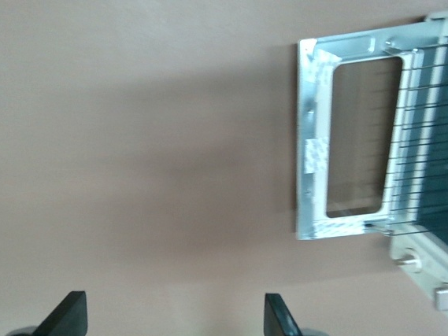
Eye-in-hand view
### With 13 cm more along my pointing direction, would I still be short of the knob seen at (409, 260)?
Yes

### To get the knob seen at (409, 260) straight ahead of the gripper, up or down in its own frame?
Down

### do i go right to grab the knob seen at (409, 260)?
Yes

